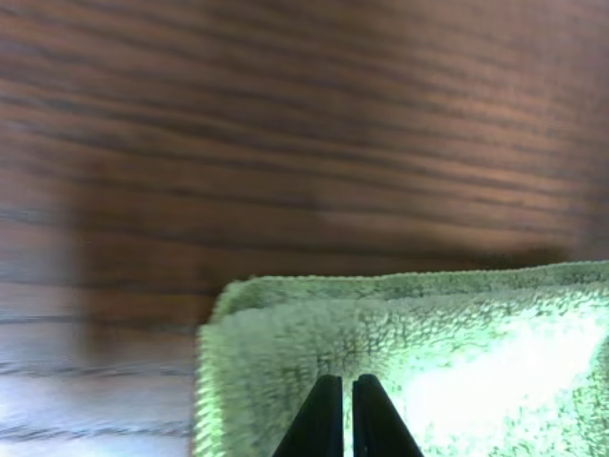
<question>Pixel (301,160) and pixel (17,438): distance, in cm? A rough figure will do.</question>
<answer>Approx. 9 cm.</answer>
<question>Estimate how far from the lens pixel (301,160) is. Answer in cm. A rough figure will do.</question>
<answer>Approx. 12 cm.</answer>
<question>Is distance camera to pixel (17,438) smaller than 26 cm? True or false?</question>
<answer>True.</answer>
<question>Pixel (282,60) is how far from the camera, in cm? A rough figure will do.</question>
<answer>Approx. 12 cm.</answer>
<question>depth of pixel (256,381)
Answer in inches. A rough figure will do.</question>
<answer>Approx. 4 in.</answer>
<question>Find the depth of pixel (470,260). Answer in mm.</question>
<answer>Approx. 144 mm.</answer>
